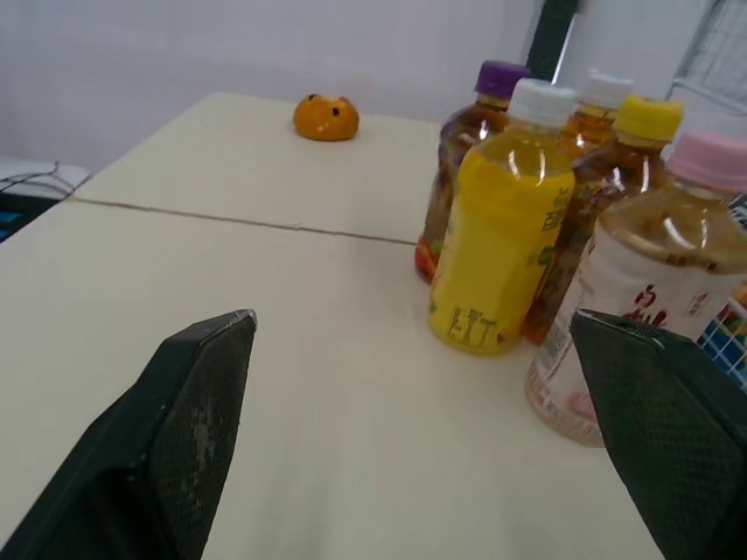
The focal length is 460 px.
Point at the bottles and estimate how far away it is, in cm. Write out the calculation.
Pixel: (501, 245)
Edges: (461, 349), (548, 83)
Span in the image = sqrt((548 - 461)^2 + (349 - 83)^2) = 280 px
Actual span: about 15.6 cm
Distance = focal length * actual span / span in the image = 460 * 15.6 / 280 = 25.6 cm
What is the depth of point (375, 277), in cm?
34.4
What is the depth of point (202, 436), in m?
0.071
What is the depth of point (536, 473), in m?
0.223
